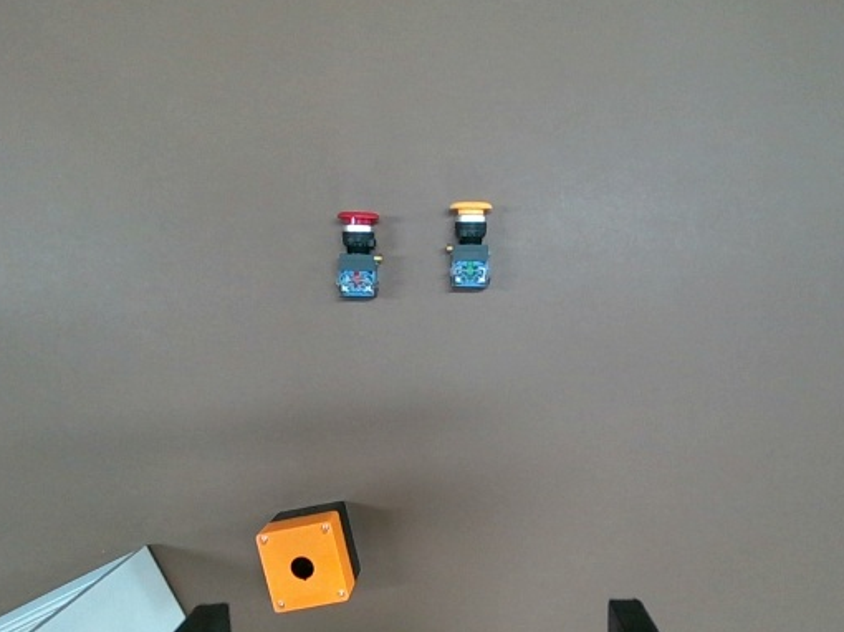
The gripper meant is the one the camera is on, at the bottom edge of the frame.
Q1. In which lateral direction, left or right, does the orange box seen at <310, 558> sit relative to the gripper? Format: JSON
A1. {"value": "left"}

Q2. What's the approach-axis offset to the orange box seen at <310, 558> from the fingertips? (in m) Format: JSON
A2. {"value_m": 0.40}

